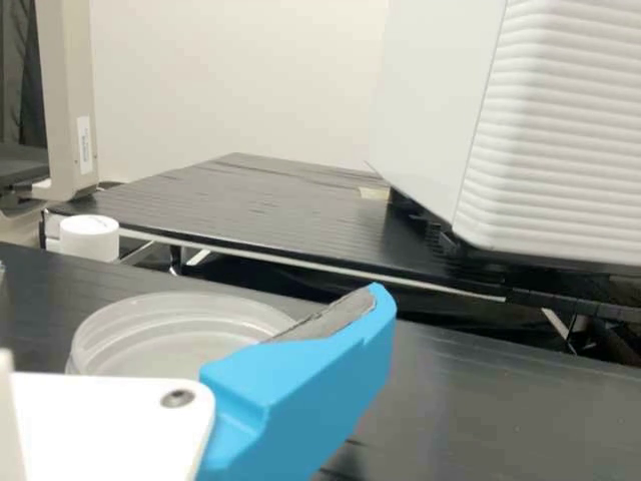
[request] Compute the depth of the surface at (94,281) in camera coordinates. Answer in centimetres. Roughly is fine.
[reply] 27 cm
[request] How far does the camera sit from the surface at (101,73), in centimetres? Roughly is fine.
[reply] 119 cm
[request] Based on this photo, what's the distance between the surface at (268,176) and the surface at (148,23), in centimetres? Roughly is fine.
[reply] 70 cm
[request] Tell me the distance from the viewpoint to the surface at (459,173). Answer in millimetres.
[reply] 319 mm
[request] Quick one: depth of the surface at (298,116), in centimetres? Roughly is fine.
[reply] 113 cm
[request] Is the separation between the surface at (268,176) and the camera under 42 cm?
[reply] No
